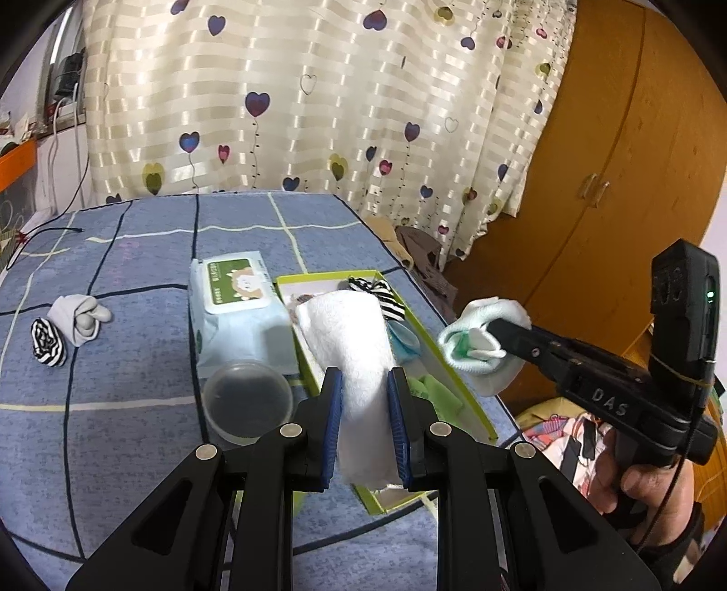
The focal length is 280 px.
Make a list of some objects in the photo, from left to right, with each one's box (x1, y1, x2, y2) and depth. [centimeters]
1. blue wet wipes pack: [189, 251, 299, 380], 22.6 cm
2. clear plastic cup: [201, 361, 293, 445], 18.8 cm
3. green shallow box: [276, 270, 498, 515], 27.4 cm
4. black white striped sock: [348, 277, 405, 321], 33.5 cm
5. green cloth: [408, 374, 464, 427], 28.2 cm

